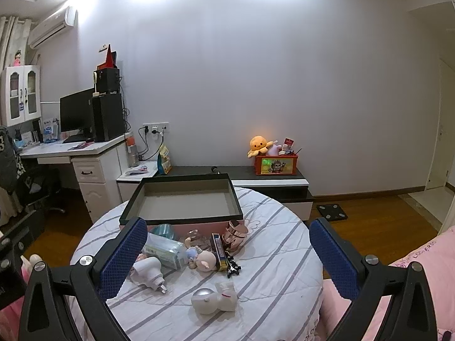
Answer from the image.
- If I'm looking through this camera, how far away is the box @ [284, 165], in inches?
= 57.3
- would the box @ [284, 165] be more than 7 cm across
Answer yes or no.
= yes
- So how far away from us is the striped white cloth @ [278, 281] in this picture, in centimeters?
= 28.9
